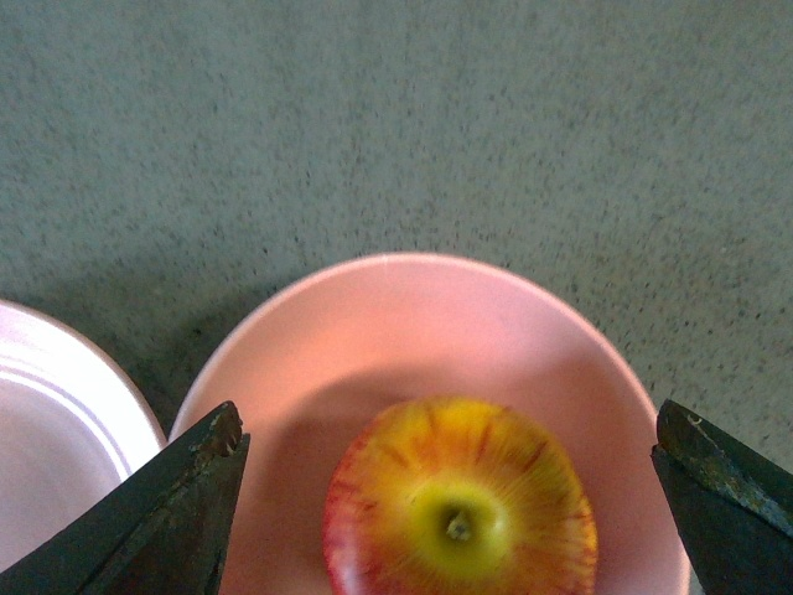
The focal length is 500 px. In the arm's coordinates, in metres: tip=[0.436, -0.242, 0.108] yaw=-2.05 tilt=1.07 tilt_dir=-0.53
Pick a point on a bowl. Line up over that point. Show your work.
Bowl: at (409, 311)
Spot straight below the gripper: (422, 437)
Offset right in the image ≈ 0.000 m
Offset up in the image ≈ 0.047 m
Image right, in the arm's axes = (cos(yaw), sin(yaw)) = (cos(-2.05), sin(-2.05)) = (-0.461, -0.887)
Image up, in the arm's axes = (-sin(yaw), cos(yaw)) = (0.887, -0.461)
Move = offset right × image right + offset up × image up = 0.000 × (-0.461, -0.887) + 0.047 × (0.887, -0.461) = (0.042, -0.022) m
Goal = tip + move = (0.436, -0.242) + (0.042, -0.022) = (0.478, -0.264) m
Distance to move = √(0.042² + (-0.022)²) = 0.047 m
Lined up already (within 0.02 m)? 0.047 ≥ 0.02, so no
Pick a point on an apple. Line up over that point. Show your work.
Apple: at (461, 513)
Spot straight below the gripper: (422, 437)
Offset right in the image ≈ 0.009 m
Offset up in the image ≈ -0.017 m
Image right, in the arm's axes = (cos(yaw), sin(yaw)) = (cos(-2.05), sin(-2.05)) = (-0.461, -0.887)
Image up, in the arm's axes = (-sin(yaw), cos(yaw)) = (0.887, -0.461)
Move = offset right × image right + offset up × image up = 0.009 × (-0.461, -0.887) + (-0.017) × (0.887, -0.461) = (-0.019, 0.000) m
Goal = tip + move = (0.436, -0.242) + (-0.019, 0.000) = (0.417, -0.242) m
Distance to move = √((-0.019)² + 0.000²) = 0.019 m
Lined up already (within 0.02 m)? 0.019 < 0.02, so yes
